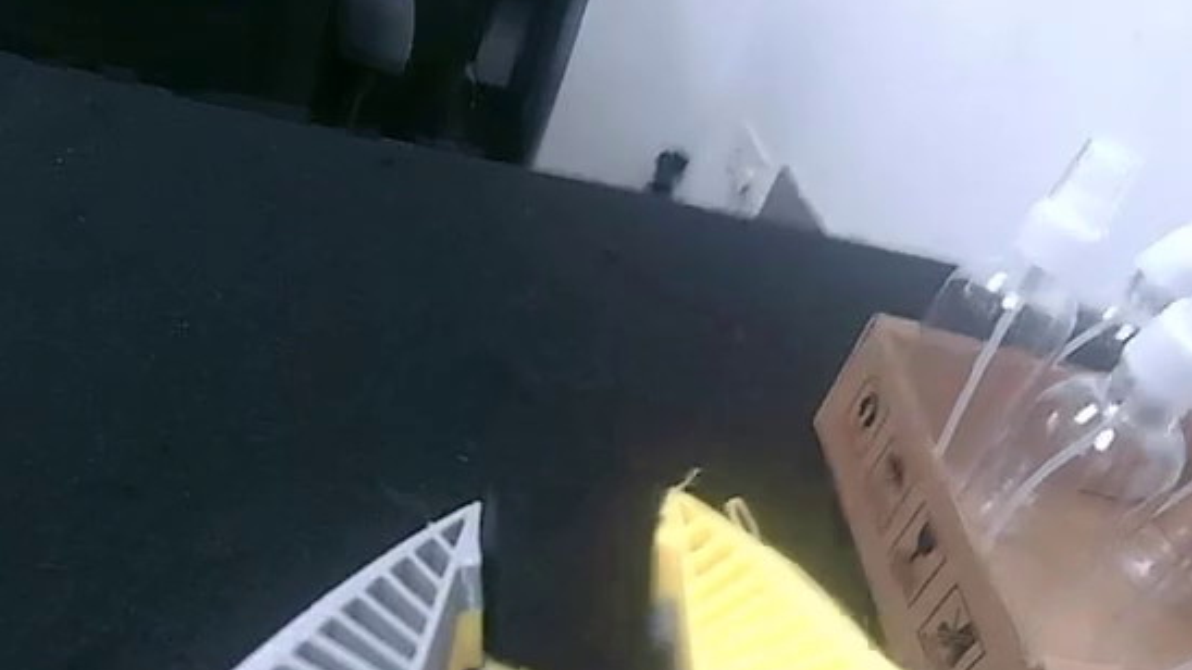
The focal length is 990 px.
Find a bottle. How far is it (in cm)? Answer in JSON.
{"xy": [1012, 305], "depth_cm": 30.5}
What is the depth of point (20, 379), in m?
0.266
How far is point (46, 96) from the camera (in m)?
0.372
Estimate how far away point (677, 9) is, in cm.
169.9
